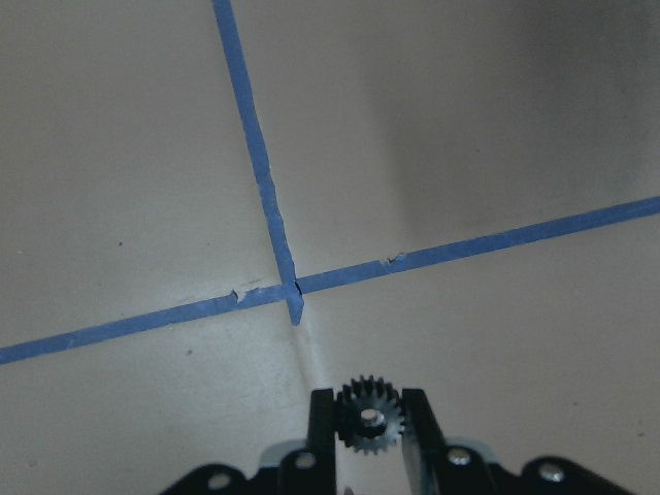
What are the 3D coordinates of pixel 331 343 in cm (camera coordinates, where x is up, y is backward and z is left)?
(-5.9, -29.2, 0.0)

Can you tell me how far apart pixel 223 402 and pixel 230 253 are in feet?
0.31

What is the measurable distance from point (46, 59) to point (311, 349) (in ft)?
0.75

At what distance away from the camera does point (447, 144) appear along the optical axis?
27.5 centimetres

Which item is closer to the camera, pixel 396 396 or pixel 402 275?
pixel 396 396

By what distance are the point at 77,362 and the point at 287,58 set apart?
0.734ft

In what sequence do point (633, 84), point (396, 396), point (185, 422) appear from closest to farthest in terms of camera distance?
point (396, 396), point (633, 84), point (185, 422)

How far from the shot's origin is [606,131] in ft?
0.90

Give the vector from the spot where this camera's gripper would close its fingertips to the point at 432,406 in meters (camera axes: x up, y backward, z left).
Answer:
(-0.041, -0.136, -0.050)

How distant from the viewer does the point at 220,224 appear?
0.28 meters

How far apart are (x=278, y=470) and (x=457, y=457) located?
0.04 metres

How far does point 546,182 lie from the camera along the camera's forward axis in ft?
0.91

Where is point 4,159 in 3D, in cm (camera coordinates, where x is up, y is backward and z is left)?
(5.2, -28.1, 19.3)

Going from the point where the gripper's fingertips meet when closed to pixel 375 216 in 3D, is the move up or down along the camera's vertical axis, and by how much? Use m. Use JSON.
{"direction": "up", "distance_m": 0.076}

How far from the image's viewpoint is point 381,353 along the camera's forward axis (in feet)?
0.96

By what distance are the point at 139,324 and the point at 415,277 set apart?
0.17 m

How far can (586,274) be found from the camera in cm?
28.4

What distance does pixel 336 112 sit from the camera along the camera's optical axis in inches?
10.78

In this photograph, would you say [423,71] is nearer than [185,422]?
Yes

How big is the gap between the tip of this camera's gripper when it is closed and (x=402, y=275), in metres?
0.14

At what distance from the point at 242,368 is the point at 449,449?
20.0 cm

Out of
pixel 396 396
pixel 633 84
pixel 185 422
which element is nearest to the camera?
pixel 396 396

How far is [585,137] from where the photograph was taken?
0.27m

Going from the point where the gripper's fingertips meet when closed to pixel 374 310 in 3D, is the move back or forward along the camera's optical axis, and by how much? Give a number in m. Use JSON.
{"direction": "forward", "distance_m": 0.129}

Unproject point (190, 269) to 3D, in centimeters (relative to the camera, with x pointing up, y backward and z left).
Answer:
(-1.3, -28.8, 8.5)

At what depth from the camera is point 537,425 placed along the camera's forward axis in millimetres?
297
